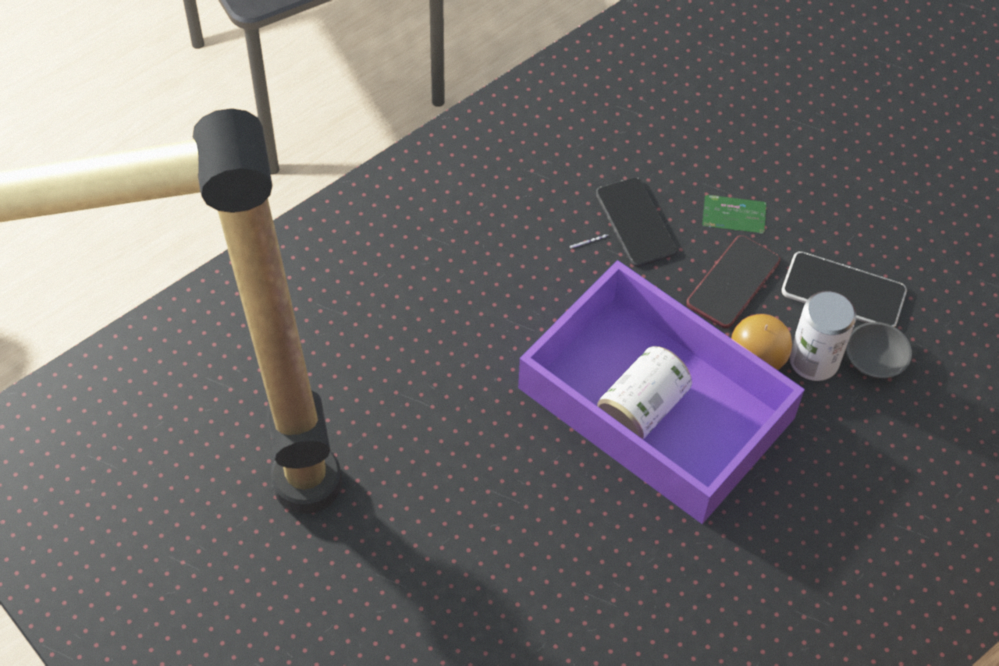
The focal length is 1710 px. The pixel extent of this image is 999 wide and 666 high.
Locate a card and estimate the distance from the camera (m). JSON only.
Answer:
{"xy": [734, 214], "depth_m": 2.393}

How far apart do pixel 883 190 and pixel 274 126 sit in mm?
1526

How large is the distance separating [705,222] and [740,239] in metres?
0.057

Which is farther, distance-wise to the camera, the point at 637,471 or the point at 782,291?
the point at 782,291

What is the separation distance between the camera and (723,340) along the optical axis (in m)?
2.194

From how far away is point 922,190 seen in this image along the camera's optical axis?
7.946 ft

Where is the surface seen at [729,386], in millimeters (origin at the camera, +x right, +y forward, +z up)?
(301, 2242, -70)

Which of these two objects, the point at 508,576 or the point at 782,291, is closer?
the point at 508,576

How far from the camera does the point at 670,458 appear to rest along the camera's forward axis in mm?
2184

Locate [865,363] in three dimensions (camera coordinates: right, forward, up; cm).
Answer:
(48.4, 226.3, -4.1)

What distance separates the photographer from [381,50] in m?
3.659

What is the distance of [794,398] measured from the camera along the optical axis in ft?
7.056

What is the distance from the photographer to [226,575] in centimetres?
209.0

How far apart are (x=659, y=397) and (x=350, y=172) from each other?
57.8cm

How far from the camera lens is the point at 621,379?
2175 mm

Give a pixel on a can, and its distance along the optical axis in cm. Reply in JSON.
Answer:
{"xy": [823, 335], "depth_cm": 215.6}

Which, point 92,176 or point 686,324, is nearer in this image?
point 92,176

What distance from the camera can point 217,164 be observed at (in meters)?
1.551

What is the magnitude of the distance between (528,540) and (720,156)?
2.189ft
